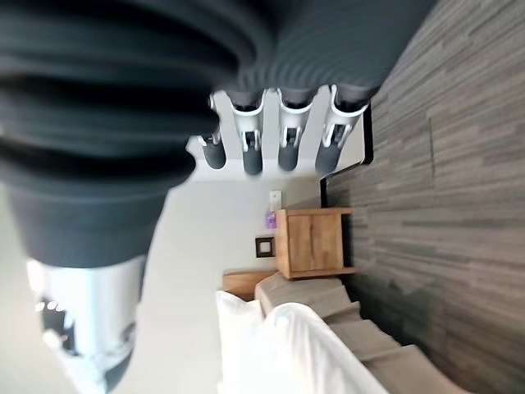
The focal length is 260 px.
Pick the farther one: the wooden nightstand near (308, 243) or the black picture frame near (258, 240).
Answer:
The black picture frame is deeper.
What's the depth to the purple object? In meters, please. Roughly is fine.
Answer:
Roughly 1.64 meters.
